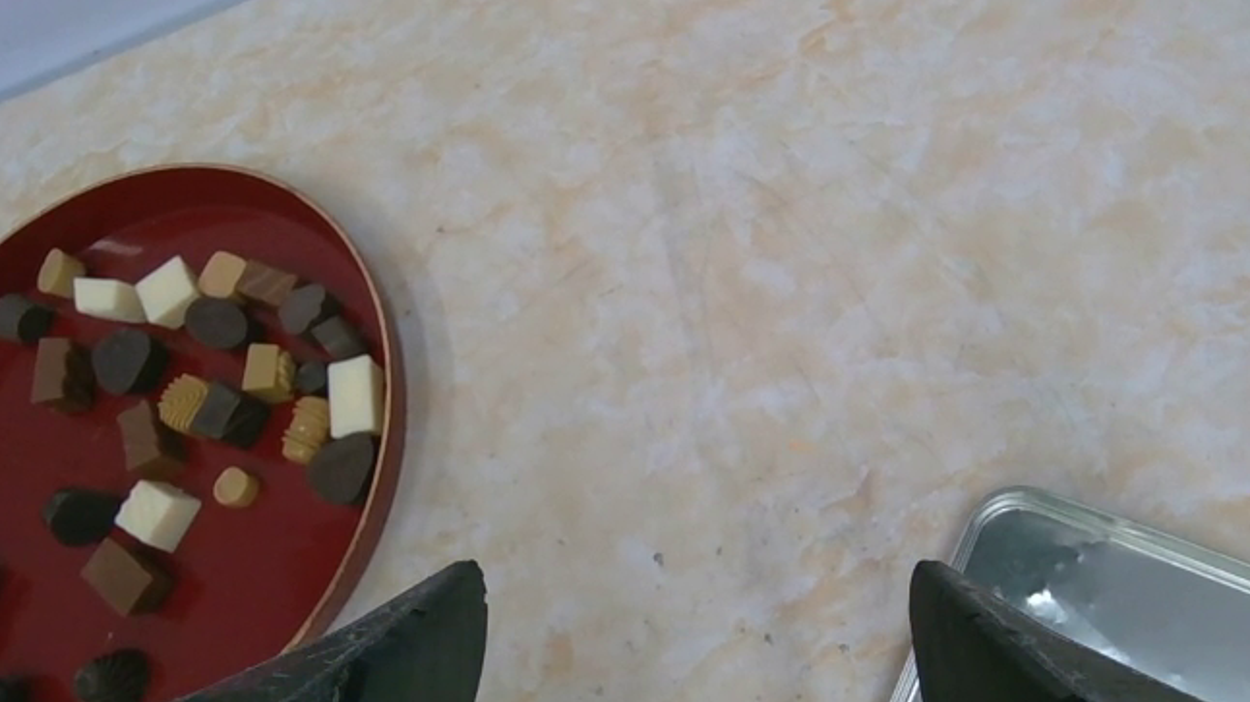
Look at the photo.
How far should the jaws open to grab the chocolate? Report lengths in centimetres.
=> Roughly 3.0 centimetres.
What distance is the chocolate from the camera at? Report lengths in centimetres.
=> Roughly 38.4 centimetres.
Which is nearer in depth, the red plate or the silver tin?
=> The silver tin.
